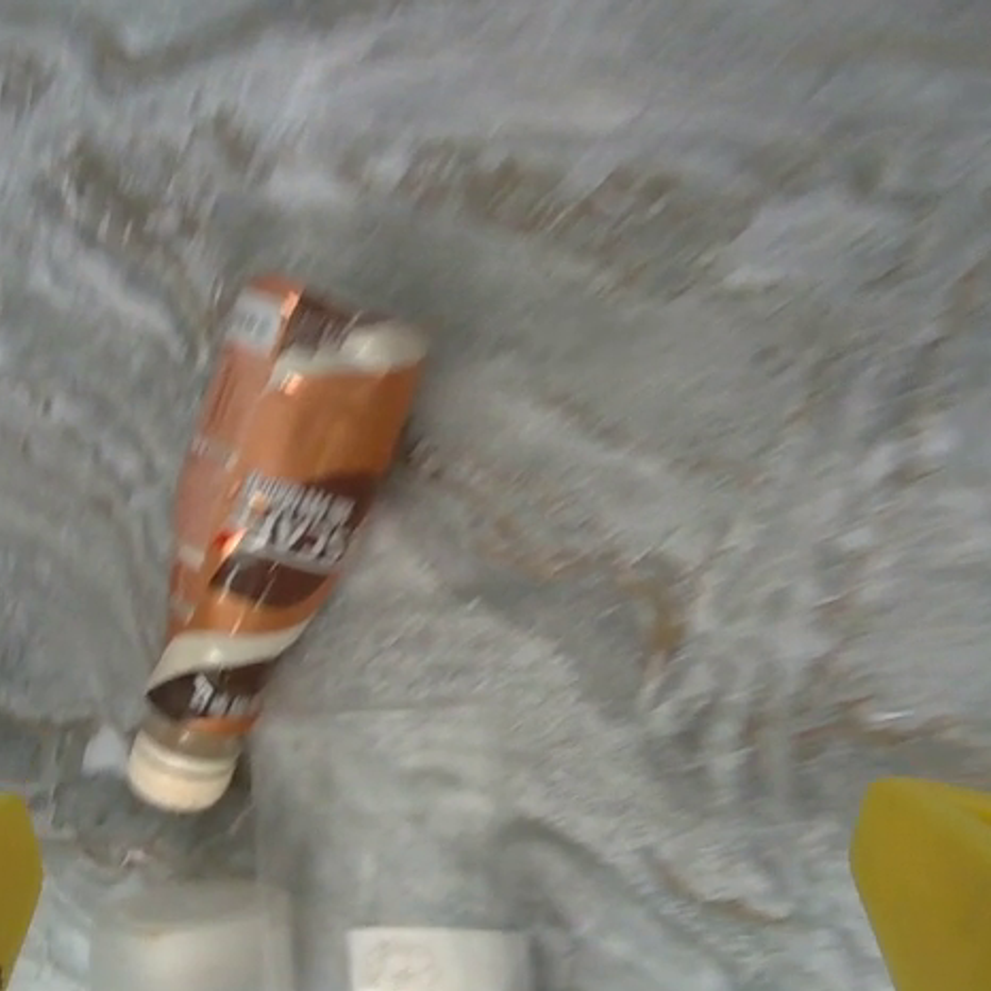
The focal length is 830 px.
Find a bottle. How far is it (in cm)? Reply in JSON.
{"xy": [309, 402], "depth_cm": 22.7}
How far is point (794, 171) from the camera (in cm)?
25.9
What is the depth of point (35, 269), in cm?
34.2
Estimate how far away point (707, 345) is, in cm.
25.8
